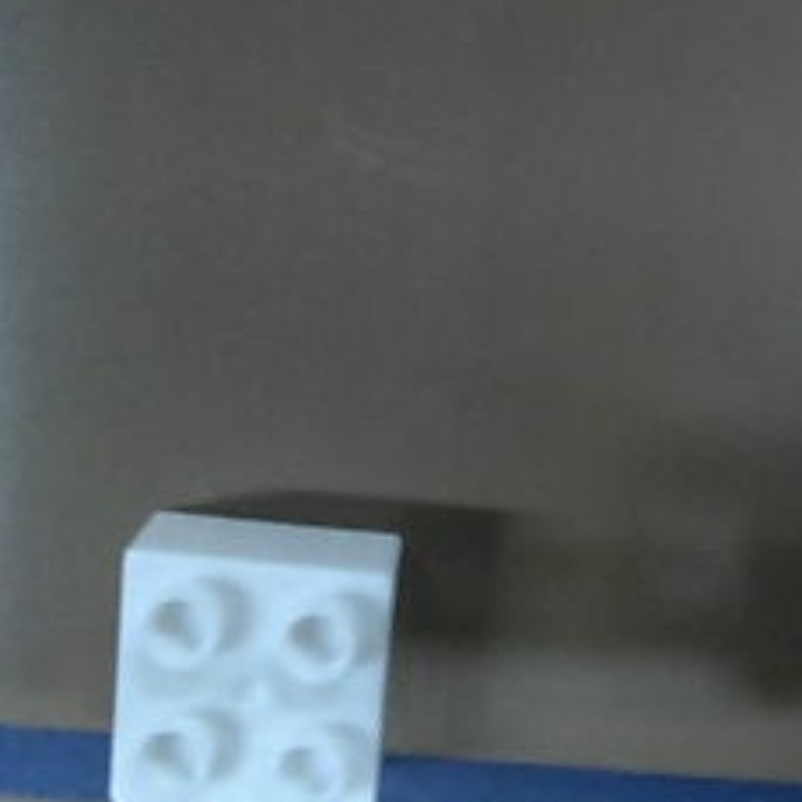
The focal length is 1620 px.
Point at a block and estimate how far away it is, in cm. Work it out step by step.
Pixel: (257, 621)
Edge pixels: (121, 657), (383, 682)
Size in the image = sqrt((383 - 121)^2 + (682 - 657)^2) = 263 px
True size ≈ 3.1 cm
Depth = focal length * true size / size in the image = 1620 * 3.1 / 263 = 19.1 cm
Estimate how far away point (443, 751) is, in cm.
21.0
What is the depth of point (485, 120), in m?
0.198
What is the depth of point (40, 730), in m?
0.214
